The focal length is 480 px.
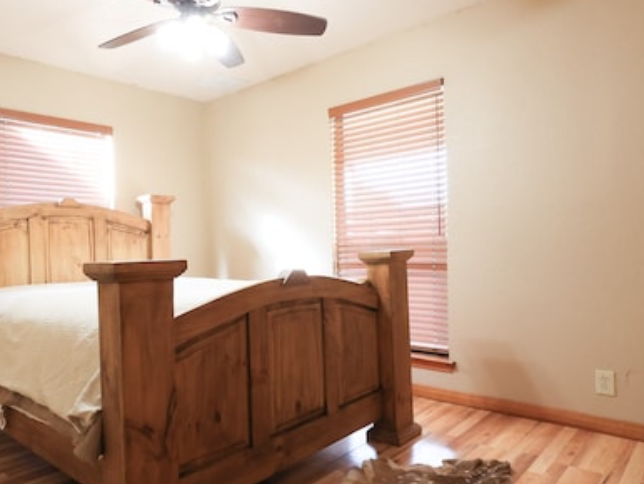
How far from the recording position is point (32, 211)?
3.07m

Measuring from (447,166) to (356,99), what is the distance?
0.84 metres

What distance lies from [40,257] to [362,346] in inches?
88.6

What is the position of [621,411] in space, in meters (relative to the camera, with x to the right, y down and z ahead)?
(1.47, 0.85, 2.56)

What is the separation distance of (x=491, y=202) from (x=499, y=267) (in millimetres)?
381

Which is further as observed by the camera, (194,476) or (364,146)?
(364,146)

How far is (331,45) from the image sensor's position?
11.2ft

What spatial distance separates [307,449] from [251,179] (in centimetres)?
257

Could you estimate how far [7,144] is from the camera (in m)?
3.15

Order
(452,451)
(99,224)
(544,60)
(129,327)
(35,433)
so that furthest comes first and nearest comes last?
(99,224), (544,60), (452,451), (35,433), (129,327)

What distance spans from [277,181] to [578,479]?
108 inches

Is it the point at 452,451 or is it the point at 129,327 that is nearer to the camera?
the point at 129,327

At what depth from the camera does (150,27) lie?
2242 mm

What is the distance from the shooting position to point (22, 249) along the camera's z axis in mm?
2998

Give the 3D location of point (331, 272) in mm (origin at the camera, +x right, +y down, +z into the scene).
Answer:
(49, 238, 3624)

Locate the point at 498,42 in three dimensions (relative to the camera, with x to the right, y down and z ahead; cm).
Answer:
(98, -113, 292)

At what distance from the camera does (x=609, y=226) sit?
2.59m

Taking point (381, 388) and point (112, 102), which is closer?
point (381, 388)

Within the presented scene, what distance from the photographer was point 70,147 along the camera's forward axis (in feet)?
11.5

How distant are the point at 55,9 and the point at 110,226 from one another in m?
1.47

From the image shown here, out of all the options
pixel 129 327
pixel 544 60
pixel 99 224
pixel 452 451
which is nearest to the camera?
pixel 129 327

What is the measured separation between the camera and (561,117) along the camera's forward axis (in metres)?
2.72

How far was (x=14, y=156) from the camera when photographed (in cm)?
318
